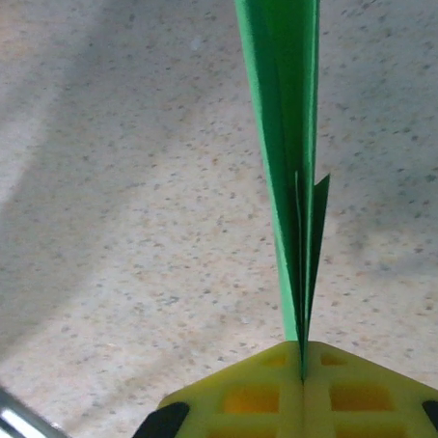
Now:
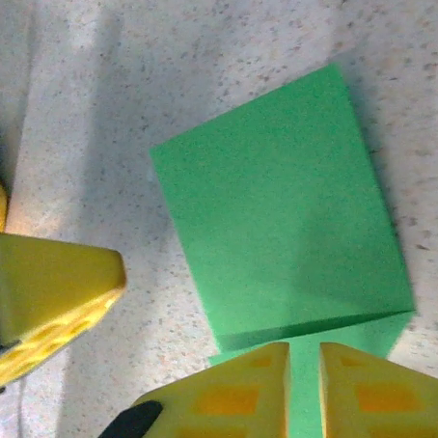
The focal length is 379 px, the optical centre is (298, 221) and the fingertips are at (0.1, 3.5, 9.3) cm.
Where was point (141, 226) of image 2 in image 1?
[165, 89]
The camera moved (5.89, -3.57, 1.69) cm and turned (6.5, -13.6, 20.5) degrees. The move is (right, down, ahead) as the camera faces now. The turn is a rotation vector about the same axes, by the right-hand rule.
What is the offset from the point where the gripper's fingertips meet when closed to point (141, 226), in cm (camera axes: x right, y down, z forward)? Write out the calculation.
Match in image 1: (165, 89)
Lens distortion: small
Without the rotation = (165, 89) rotated by (-6.5, 13.6, -20.5) degrees = (234, 176)
Parallax in x = 234 - 141 = 93 px
Pixels from centre = 234 - 298 = -64 px
Depth = (focal length * move right - pixels from centre * move ahead) / parallax = (379 * 5.89 - (-64) * 1.69) / 93 = (2232.31 - (-108.16)) / 93 = 2340.47 / 93 = 25.2 cm
Right of the camera = (x - centre x) * depth / focal length = (141 - 298) * 25.2 / 379 = -10.4 cm
Down from the camera = (y - centre y) * depth / focal length = (226 - 221) * 25.2 / 379 = 0.3 cm
From the fingertips = (right, down, depth) - fingertips = (-10.4, 0.3, 25.2) - (0.1, 3.5, 9.3) = (-10.5, -3.2, 15.9) cm
If I closed now, would that point be between the fingertips? no
